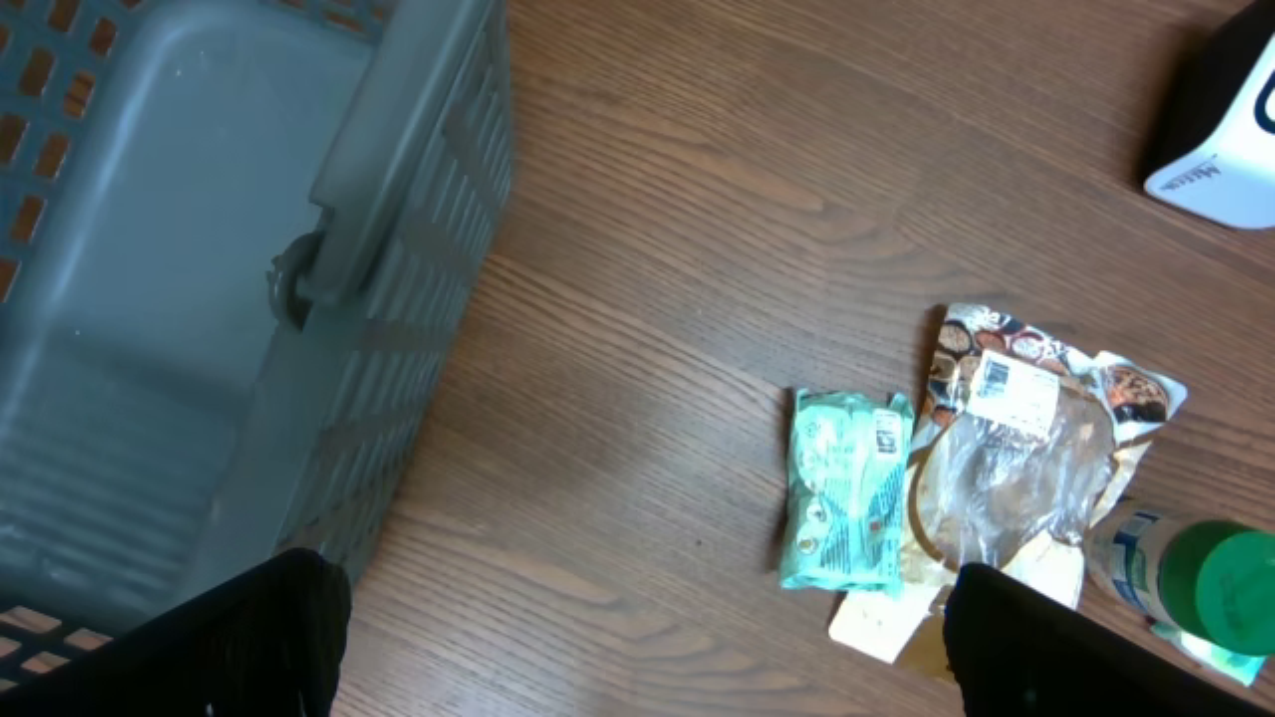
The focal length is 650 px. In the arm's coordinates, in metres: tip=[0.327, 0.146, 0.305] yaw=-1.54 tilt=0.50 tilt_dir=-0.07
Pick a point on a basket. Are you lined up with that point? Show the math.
Basket: pixel (180, 299)
Going straight down, the gripper lands at: (608, 434)
Error right in the image ~ -0.251 m
Error up in the image ~ 0.078 m
Image right, in the arm's axes = (cos(yaw), sin(yaw)) = (cos(-1.54), sin(-1.54)) = (0.031, -1.000)
Image up, in the arm's axes = (-sin(yaw), cos(yaw)) = (1.000, 0.031)
Move = error right * image right + error up * image up = -0.251 * (0.031, -1.000) + 0.078 * (1.000, 0.031) = (0.070, 0.253) m
Target = tip + move = (0.327, 0.146) + (0.070, 0.253) = (0.397, 0.399) m
Length of the move = sqrt(0.070**2 + 0.253**2) = 0.263 m
Lined up (within 0.02 m)? 0.263 >= 0.02, so no
